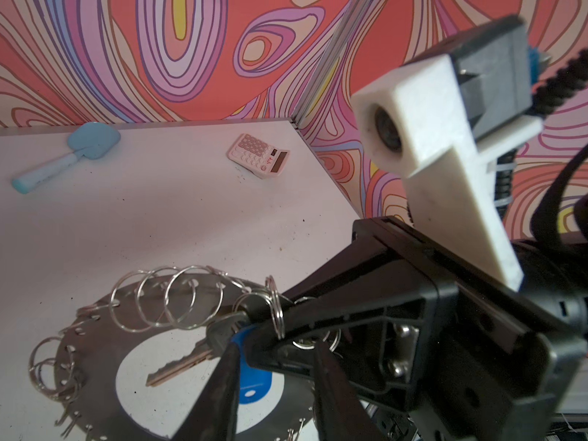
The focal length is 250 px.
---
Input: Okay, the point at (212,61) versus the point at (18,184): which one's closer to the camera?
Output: point at (18,184)
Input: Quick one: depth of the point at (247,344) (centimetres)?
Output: 10.9
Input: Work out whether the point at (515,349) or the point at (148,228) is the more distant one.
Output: point at (148,228)
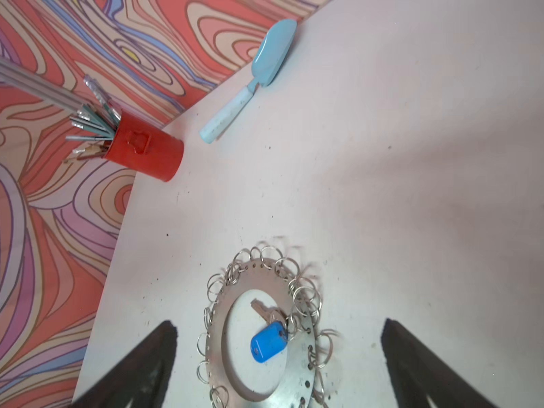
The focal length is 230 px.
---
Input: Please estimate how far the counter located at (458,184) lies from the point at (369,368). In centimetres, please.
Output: 12.8
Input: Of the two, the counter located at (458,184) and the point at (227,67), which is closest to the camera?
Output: counter located at (458,184)
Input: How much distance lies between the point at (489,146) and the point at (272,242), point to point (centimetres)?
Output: 18.5
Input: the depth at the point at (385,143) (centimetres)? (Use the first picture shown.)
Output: 9.4
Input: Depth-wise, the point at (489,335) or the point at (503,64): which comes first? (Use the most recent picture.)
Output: point at (489,335)
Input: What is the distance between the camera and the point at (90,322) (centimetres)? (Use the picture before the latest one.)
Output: 10.3
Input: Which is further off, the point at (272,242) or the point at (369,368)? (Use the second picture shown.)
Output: point at (272,242)
